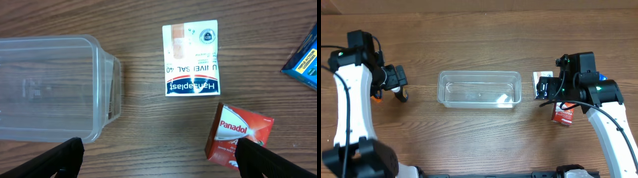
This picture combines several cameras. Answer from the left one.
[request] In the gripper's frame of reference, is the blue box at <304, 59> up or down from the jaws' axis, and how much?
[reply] 0.018 m up
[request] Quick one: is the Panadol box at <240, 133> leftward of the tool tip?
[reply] No
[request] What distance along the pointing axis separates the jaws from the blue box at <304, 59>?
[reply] ~0.138 m
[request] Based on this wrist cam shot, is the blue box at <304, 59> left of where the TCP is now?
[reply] No
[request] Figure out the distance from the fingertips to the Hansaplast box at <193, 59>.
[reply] ~0.165 m
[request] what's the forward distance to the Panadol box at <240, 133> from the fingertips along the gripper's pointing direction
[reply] ~0.110 m
